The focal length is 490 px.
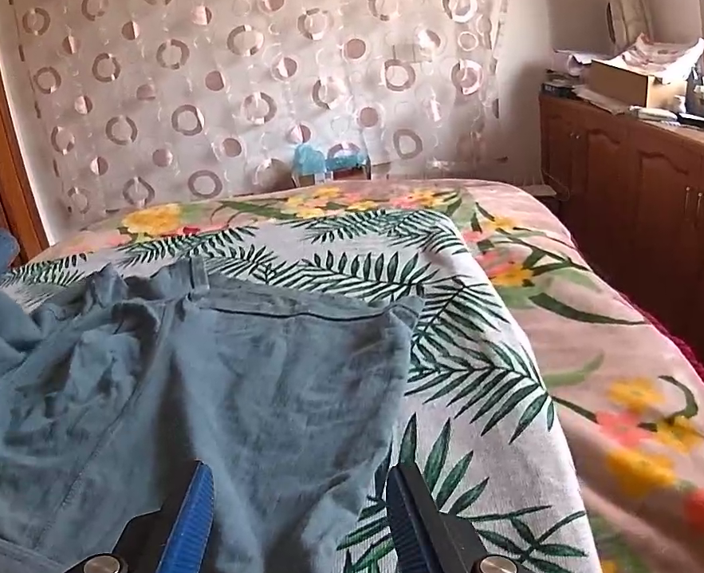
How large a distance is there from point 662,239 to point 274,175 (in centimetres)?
162.8

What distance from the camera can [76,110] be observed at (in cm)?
204.0

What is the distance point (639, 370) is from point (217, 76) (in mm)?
1994

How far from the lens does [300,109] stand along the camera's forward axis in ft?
7.024

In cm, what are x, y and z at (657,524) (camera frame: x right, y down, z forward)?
(35.2, 24.7, 44.4)

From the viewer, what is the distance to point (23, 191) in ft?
6.809

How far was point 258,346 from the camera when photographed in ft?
1.084

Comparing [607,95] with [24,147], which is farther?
[24,147]

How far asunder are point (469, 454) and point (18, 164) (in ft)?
8.398

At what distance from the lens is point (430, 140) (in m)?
2.191

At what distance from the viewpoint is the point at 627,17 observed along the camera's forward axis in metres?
1.629

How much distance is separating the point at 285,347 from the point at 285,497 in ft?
0.419

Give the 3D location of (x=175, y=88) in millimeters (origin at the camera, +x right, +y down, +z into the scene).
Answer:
(-754, -908, 2043)

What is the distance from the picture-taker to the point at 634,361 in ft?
2.273

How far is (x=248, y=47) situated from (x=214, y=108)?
0.317 m

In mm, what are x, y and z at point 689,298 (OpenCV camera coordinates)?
(1039, -4, 1302)

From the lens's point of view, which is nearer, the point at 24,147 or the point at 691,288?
the point at 691,288

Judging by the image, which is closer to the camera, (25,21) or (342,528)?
(342,528)

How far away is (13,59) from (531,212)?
235.6 centimetres

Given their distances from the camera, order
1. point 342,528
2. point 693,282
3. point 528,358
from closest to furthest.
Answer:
point 342,528
point 528,358
point 693,282

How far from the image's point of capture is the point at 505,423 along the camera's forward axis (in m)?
0.261

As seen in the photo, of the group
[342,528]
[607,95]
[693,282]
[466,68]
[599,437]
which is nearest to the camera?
[342,528]

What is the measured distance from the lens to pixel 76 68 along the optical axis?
1948 millimetres
